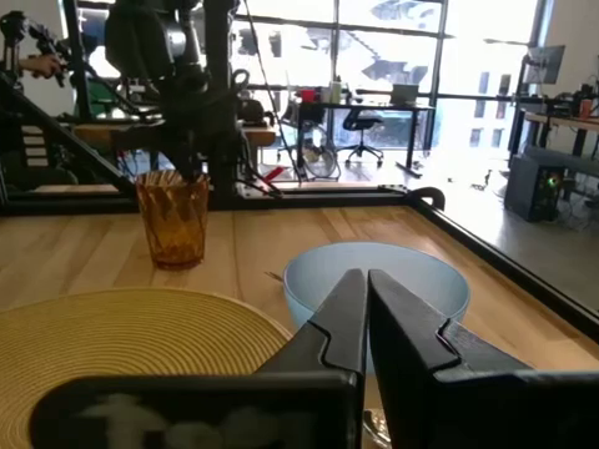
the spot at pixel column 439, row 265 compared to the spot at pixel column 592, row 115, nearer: spot at pixel column 439, row 265
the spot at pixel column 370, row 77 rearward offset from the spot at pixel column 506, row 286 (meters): 3.8
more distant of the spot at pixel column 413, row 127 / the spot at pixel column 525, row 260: spot at pixel column 413, row 127
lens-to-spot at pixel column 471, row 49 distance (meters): 4.2
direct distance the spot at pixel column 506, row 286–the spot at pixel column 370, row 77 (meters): 4.2
